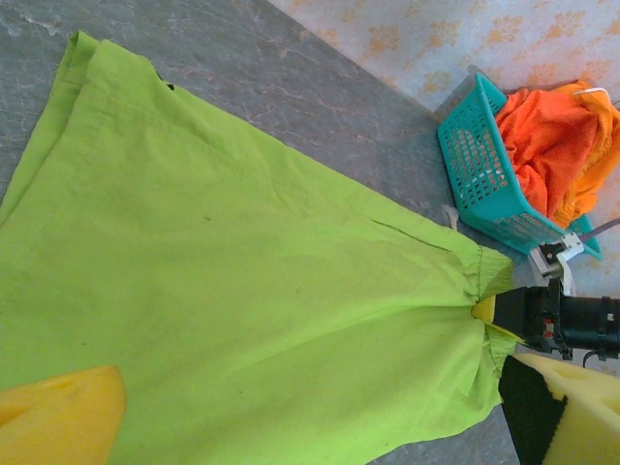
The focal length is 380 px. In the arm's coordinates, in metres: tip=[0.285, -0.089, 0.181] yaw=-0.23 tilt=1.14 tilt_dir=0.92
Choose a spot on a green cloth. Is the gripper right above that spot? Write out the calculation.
Green cloth: pixel (278, 312)
Where the gripper would land: (113, 416)
Error right in the image ≈ 0.098 m
Error up in the image ≈ 0.075 m
Image right, in the arm's axes = (cos(yaw), sin(yaw)) = (cos(-0.23), sin(-0.23)) = (0.974, -0.228)
Image up, in the arm's axes = (-sin(yaw), cos(yaw)) = (0.228, 0.974)
Move = error right × image right + error up × image up = 0.098 × (0.974, -0.228) + 0.075 × (0.228, 0.974) = (0.113, 0.051) m
Goal = tip + move = (0.285, -0.089) + (0.113, 0.051) = (0.398, -0.038) m
Distance to move = √(0.113² + 0.051²) = 0.124 m
Lined up (within 0.02 m)? 0.124 ≥ 0.02, so no
